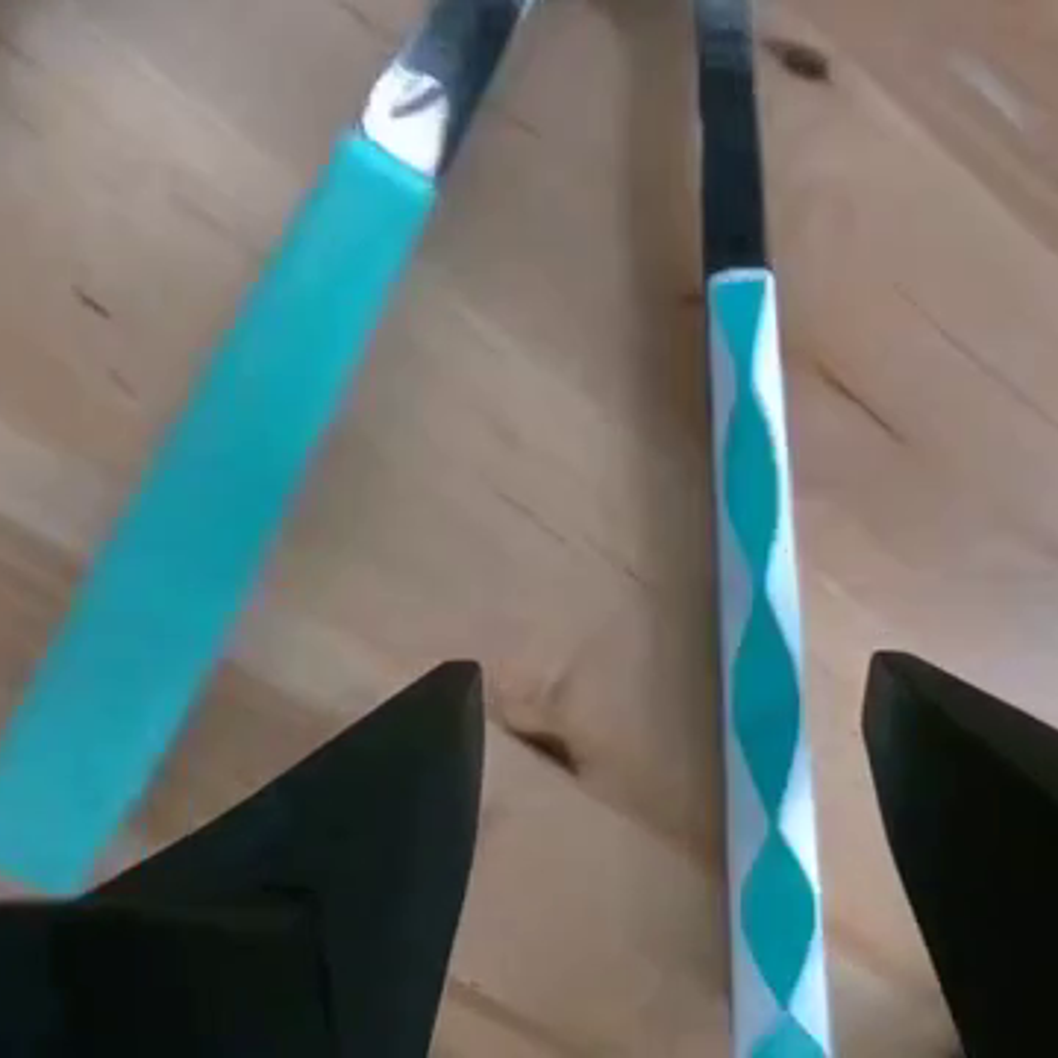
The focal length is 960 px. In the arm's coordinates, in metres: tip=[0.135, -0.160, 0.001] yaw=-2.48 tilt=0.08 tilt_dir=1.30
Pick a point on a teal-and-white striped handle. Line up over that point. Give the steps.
Teal-and-white striped handle: at (762, 539)
Where the gripper would land: (673, 619)
Offset right in the image ≈ 0.010 m
Offset up in the image ≈ 0.014 m
Image right, in the arm's axes = (cos(yaw), sin(yaw)) = (cos(-2.48), sin(-2.48)) = (-0.789, -0.614)
Image up, in the arm's axes = (-sin(yaw), cos(yaw)) = (0.614, -0.789)
Move = offset right * image right + offset up * image up = 0.010 * (-0.789, -0.614) + 0.014 * (0.614, -0.789) = (0.001, -0.017) m
New position = tip + move = (0.135, -0.160) + (0.001, -0.017) = (0.136, -0.177) m
Length of the move = sqrt(0.001^2 + (-0.017)^2) = 0.017 m
Lined up already (within 0.02 m)? 0.017 < 0.02, so yes
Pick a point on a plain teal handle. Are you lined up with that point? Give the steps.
Plain teal handle: at (142, 636)
Where the gripper would land: (673, 619)
Offset right in the image ≈ -0.065 m
Offset up in the image ≈ 0.003 m
Image right, in the arm's axes = (cos(yaw), sin(yaw)) = (cos(-2.48), sin(-2.48)) = (-0.789, -0.614)
Image up, in the arm's axes = (-sin(yaw), cos(yaw)) = (0.614, -0.789)
Move = offset right * image right + offset up * image up = -0.065 * (-0.789, -0.614) + 0.003 * (0.614, -0.789) = (0.053, 0.038) m
New position = tip + move = (0.135, -0.160) + (0.053, 0.038) = (0.188, -0.122) m
Length of the move = sqrt(0.053^2 + 0.038^2) = 0.065 m
Lined up (within 0.02 m)? 0.065 >= 0.02, so no
